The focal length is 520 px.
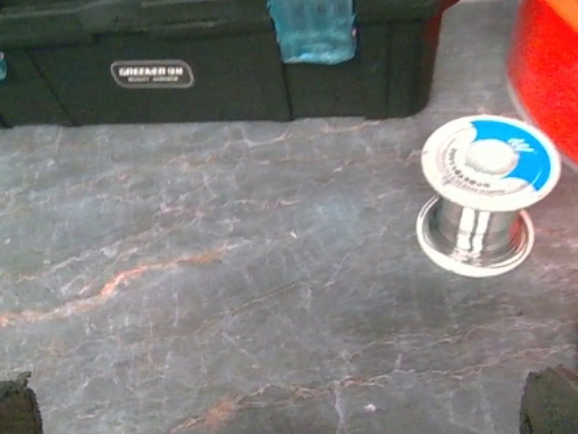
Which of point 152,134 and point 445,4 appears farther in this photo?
point 152,134

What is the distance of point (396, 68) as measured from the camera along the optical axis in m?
0.333

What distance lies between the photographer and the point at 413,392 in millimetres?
255

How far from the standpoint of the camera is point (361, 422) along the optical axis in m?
0.249

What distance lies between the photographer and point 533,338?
0.264 m

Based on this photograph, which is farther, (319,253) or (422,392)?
(319,253)

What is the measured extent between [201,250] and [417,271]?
132mm

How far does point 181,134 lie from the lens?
15.64 inches

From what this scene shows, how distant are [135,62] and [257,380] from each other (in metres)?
0.228

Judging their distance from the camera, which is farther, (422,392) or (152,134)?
(152,134)

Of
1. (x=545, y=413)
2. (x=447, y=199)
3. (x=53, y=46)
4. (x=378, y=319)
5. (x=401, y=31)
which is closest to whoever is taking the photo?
(x=545, y=413)

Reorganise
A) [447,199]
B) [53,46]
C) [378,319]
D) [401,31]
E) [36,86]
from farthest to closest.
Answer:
1. [36,86]
2. [53,46]
3. [401,31]
4. [378,319]
5. [447,199]

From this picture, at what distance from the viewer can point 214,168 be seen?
36.9 cm

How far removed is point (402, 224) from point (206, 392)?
0.151 m

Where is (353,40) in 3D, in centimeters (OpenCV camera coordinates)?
(3.9, -10.5, 31.1)

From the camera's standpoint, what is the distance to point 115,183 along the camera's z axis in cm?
37.5

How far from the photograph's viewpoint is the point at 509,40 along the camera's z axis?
16.24 inches

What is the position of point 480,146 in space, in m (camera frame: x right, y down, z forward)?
(0.097, -0.036, 0.267)

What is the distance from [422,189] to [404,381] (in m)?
0.127

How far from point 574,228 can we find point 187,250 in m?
0.230

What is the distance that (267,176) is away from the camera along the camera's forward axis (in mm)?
358

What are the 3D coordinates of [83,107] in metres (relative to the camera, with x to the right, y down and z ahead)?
(-0.163, -0.087, 0.400)

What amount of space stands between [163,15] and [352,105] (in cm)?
14.2
